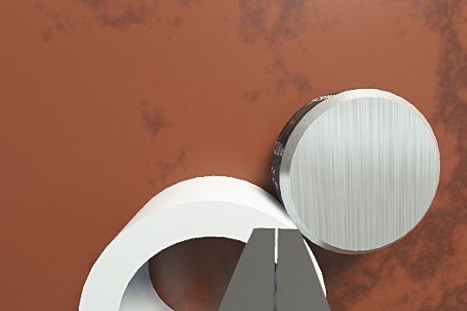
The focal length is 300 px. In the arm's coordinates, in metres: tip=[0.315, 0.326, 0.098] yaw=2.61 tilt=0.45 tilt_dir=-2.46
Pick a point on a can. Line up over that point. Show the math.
Can: at (356, 169)
Going straight down, the gripper lands at: (267, 214)
Error right in the picture ≈ 0.045 m
Error up in the picture ≈ 0.016 m
Picture right, in the arm's axes = (cos(yaw), sin(yaw)) = (cos(2.61), sin(2.61)) = (-0.862, 0.507)
Picture up, in the arm's axes = (-sin(yaw), cos(yaw)) = (-0.507, -0.862)
Move = error right · picture right + error up · picture up = 0.045 · (-0.862, 0.507) + 0.016 · (-0.507, -0.862) = (-0.047, 0.009) m
New position = tip + move = (0.315, 0.326) + (-0.047, 0.009) = (0.268, 0.335) m
Distance to move = √((-0.047)² + 0.009²) = 0.048 m
Lined up before moving (within 0.02 m)? 0.048 ≥ 0.02, so no
